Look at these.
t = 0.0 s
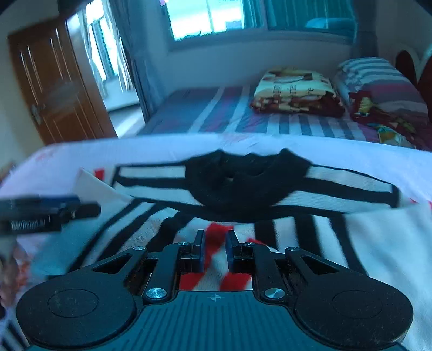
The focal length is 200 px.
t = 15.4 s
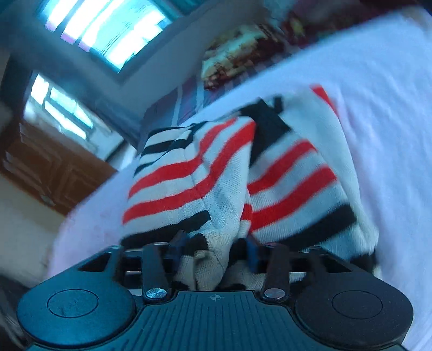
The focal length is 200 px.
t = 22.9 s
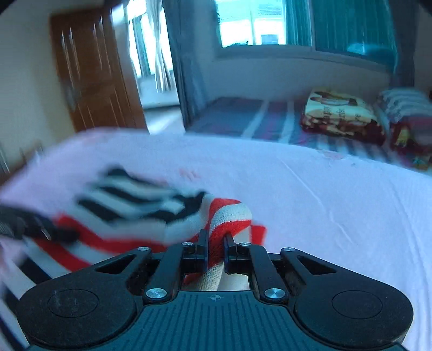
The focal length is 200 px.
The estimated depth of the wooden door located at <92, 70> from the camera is 1.484 m.
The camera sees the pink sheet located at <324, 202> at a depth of 0.205 m.
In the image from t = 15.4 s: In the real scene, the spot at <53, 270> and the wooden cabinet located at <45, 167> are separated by 1.682 m, point to point.
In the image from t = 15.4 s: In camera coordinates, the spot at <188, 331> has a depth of 0.043 m.
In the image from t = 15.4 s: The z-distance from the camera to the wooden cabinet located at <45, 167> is 1.654 m.
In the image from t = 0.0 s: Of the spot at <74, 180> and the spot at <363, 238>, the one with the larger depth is the spot at <74, 180>.
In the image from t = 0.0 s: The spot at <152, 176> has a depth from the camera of 0.274 m.
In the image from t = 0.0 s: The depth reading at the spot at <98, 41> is 2.497 m.
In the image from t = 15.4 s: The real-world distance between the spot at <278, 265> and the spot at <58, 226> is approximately 2.428 m.
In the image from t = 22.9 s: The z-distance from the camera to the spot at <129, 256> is 0.081 m.
